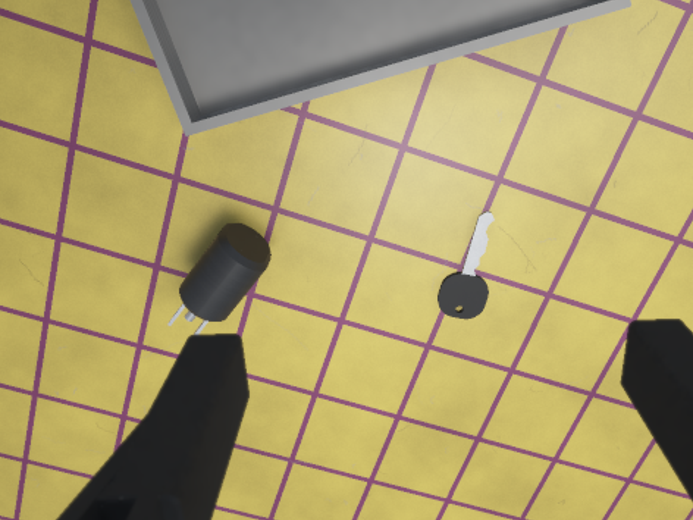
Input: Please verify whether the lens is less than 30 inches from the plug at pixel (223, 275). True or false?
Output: True
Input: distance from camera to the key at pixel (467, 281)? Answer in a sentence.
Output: The key at pixel (467, 281) has a depth from the camera of 12 inches.
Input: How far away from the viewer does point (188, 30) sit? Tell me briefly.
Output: Looking through the camera, point (188, 30) is about 11 inches away.
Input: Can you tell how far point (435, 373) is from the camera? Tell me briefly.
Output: By my estimate, point (435, 373) is 13 inches from the camera.
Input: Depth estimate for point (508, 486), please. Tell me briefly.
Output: The z-distance from the camera to point (508, 486) is 15 inches.
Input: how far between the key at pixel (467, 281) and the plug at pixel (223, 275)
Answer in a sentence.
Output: From the key at pixel (467, 281) to the plug at pixel (223, 275) it is 5 inches.
